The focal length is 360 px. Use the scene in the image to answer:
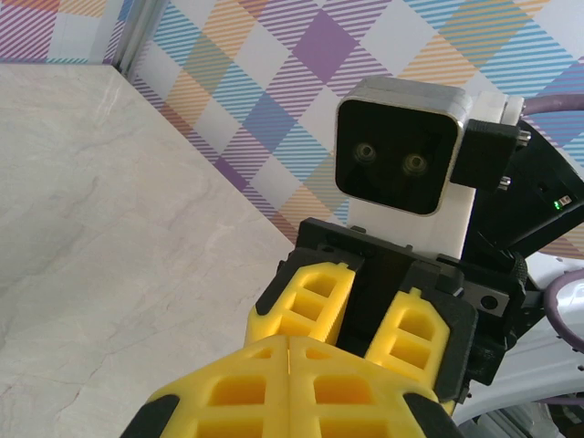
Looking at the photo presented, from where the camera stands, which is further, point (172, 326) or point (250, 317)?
point (172, 326)

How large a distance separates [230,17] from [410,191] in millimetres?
674

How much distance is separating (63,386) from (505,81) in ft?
2.295

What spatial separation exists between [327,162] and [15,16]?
55.7 centimetres

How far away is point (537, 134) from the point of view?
0.571ft

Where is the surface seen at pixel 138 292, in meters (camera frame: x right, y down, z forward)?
(-0.185, 0.090, 0.444)

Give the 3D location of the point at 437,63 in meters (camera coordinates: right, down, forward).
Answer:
(0.244, -0.254, 0.575)

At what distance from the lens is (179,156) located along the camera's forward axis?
674 mm

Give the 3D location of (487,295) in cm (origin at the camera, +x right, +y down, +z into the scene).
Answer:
(8.3, 3.1, 14.6)

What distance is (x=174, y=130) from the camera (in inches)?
28.37

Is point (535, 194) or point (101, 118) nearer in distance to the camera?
point (535, 194)

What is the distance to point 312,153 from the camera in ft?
2.326

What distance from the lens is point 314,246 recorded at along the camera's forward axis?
16.1 centimetres

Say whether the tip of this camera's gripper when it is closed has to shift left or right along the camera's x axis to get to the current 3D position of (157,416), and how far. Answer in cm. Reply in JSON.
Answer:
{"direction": "left", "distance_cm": 2.1}

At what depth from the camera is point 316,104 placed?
2.203 ft

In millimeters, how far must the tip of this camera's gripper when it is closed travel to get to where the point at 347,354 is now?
20

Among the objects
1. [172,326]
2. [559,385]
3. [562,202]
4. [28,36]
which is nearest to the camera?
[562,202]

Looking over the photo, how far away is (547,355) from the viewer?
36.7 centimetres

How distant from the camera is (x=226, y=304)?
1.695 ft

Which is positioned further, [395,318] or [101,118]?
[101,118]

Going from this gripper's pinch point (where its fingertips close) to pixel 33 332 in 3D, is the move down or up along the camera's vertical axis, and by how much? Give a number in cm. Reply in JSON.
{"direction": "down", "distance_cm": 7.5}

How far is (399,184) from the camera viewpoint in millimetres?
139

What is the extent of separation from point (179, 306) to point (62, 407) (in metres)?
0.167

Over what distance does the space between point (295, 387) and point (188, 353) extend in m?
0.407

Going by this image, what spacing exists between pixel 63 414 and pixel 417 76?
651 mm

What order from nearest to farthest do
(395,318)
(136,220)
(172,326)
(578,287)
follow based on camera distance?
1. (395,318)
2. (578,287)
3. (172,326)
4. (136,220)

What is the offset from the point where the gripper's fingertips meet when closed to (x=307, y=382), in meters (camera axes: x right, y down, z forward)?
(0.003, -0.005, -0.026)
